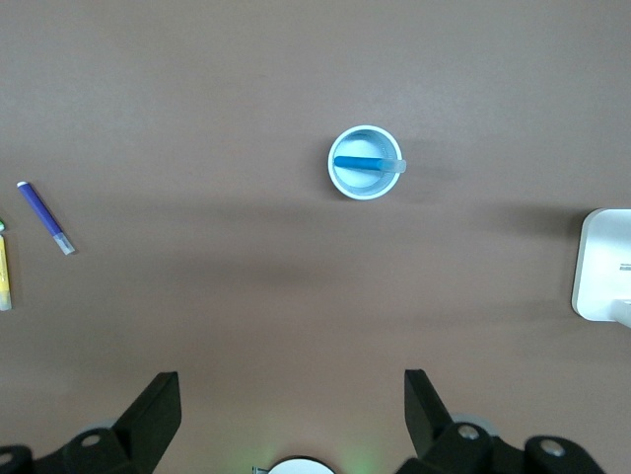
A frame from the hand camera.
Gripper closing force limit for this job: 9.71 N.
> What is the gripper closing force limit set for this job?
9.71 N
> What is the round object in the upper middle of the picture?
It is a small pale cup.
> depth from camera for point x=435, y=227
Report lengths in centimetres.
57.0
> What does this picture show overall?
A top-down view of a plain brownish surface with a light cup holding a blue marker, more markers at the left, a white object at the right edge, and black gripper fingers at the bottom.
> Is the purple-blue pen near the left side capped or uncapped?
It is capped.
